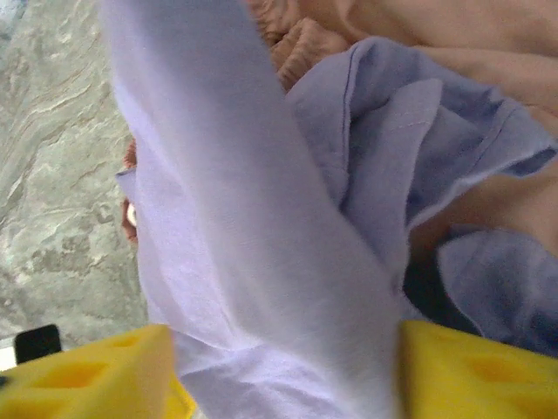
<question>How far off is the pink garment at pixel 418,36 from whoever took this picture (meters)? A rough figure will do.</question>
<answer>around 0.14 meters</answer>
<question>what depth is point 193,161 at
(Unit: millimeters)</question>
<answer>around 85 millimeters</answer>
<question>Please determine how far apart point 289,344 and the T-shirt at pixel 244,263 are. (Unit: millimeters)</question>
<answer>around 22 millimeters</answer>
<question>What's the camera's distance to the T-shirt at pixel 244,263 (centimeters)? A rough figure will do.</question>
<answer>around 8 centimeters</answer>
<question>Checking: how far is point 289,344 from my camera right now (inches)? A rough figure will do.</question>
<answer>around 3 inches</answer>
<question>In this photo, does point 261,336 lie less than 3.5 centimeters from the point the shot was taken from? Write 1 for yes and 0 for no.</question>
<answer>0</answer>
